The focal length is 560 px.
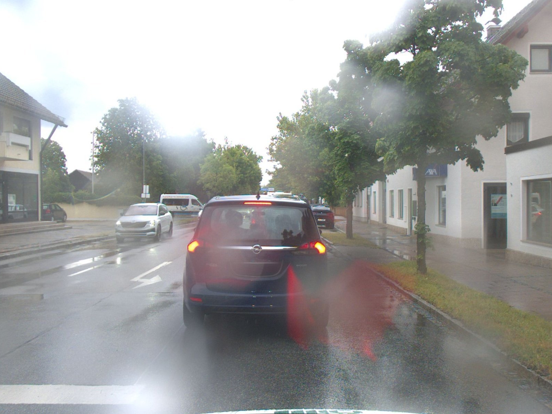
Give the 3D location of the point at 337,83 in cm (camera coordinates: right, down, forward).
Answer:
(274, -523, 2461)

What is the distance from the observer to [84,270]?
1341 centimetres

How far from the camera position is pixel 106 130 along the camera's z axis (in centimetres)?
5523

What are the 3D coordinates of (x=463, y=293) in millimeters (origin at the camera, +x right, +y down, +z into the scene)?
(3256, 1427, 9622)

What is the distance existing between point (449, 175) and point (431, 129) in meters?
12.0

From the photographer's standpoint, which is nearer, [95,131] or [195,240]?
[195,240]

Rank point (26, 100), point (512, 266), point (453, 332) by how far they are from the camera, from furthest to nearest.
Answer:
1. point (26, 100)
2. point (512, 266)
3. point (453, 332)

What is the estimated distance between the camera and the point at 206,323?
6.18 meters

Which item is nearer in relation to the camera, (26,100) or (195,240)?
(195,240)

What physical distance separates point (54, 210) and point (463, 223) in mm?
31698

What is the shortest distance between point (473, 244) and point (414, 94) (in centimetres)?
1152

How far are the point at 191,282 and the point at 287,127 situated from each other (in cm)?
4457

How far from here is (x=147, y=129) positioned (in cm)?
5199

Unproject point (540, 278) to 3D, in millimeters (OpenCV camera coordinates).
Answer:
(5476, 1421, 11405)

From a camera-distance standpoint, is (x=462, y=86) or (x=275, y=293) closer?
(x=275, y=293)

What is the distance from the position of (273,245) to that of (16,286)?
6.96m

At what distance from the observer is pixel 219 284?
620cm

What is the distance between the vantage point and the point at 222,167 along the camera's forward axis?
69.1m

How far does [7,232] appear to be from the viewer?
26.5 m

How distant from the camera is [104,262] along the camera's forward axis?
599 inches

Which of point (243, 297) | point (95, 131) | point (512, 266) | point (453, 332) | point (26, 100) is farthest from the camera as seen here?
point (95, 131)

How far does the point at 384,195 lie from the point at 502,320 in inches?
1314

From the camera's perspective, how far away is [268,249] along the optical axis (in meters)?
6.25
